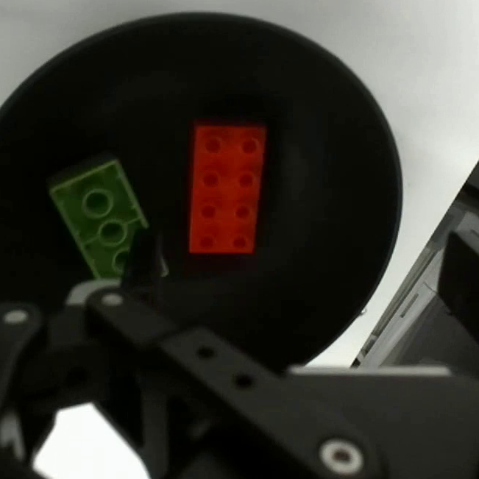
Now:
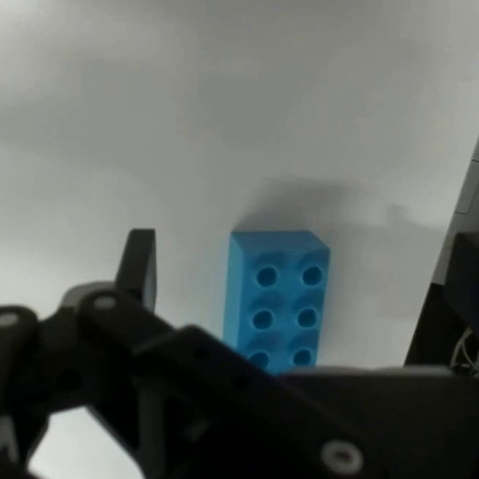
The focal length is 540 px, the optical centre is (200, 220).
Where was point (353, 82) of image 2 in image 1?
hidden
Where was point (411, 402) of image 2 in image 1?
on the gripper
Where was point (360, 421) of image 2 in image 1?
on the gripper
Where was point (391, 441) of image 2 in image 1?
on the gripper
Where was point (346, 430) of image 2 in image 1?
on the gripper
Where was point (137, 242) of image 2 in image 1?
on the gripper
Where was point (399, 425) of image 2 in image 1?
on the gripper
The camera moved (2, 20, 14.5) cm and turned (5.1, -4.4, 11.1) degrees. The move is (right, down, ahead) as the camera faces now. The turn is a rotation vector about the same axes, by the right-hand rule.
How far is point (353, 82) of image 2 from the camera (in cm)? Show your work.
In image 1: hidden, so can't triangulate
Estimated depth ≈ 18.5 cm
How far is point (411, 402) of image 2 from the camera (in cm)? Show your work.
In image 1: it moves with the camera, so can't triangulate
Estimated depth ≈ 8.8 cm
